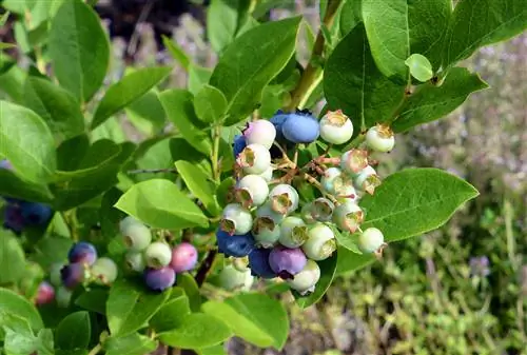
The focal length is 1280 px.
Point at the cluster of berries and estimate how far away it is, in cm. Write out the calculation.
Location: (279, 205)
Edges: (239, 283), (349, 119)
Apparent size = √((349 − 239)² + (283 − 119)²) = 197 px
True size ≈ 6.9 cm
Depth = focal length × true size ÷ apparent size = 1280 × 6.9 ÷ 197 = 44.8 cm
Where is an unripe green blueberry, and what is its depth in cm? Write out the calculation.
Location: (306, 278)
Edges: (296, 290), (317, 264)
Apparent size = √((317 − 296)² + (290 − 264)²) = 33 px
True size ≈ 1.2 cm
Depth = focal length × true size ÷ apparent size = 1280 × 1.2 ÷ 33 = 46.5 cm
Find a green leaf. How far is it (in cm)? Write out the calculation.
Location: (414, 202)
Edges: (366, 217), (471, 185)
Apparent size = √((471 − 366)² + (217 − 185)²) = 110 px
True size ≈ 4.0 cm
Depth = focal length × true size ÷ apparent size = 1280 × 4.0 ÷ 110 = 46.5 cm
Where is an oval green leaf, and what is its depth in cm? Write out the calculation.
Location: (161, 205)
Edges: (122, 195), (208, 220)
Apparent size = √((208 − 122)² + (220 − 195)²) = 90 px
True size ≈ 3.4 cm
Depth = focal length × true size ÷ apparent size = 1280 × 3.4 ÷ 90 = 48.4 cm
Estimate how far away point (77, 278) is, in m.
0.574
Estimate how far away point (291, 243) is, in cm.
44.0
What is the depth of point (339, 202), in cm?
44.2
